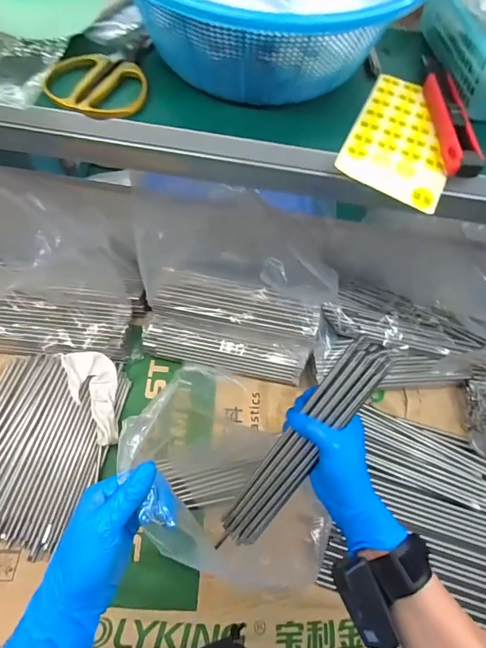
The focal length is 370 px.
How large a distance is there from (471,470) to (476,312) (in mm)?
256

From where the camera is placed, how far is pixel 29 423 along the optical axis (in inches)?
24.05

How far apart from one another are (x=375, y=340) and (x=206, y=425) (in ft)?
1.066

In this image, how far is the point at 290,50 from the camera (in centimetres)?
30.8

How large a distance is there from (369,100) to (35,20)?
0.319 metres

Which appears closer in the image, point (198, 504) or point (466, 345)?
point (198, 504)

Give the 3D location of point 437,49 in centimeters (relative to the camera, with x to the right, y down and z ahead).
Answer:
(21.4, -30.3, 41.3)

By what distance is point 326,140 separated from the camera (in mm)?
358

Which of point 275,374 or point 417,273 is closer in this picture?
point 417,273

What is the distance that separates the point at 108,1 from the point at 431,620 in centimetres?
69.8

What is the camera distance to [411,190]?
32.0cm

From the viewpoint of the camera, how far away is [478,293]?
515 millimetres

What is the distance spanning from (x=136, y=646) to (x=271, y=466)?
32.2 cm

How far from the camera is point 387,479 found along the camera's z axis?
0.603 m

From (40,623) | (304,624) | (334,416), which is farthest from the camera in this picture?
(304,624)

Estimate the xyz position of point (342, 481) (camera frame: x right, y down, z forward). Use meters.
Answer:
(0.096, 0.151, 0.357)

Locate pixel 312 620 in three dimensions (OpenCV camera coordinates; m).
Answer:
(0.099, 0.419, 0.529)

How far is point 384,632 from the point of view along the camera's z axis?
31.6 centimetres

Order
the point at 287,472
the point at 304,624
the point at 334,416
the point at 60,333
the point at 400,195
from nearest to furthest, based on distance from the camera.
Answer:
the point at 400,195 < the point at 334,416 < the point at 287,472 < the point at 304,624 < the point at 60,333

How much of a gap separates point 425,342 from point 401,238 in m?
0.205

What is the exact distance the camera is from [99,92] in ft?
1.090

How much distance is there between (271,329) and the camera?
2.056 ft

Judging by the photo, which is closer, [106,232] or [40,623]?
[40,623]
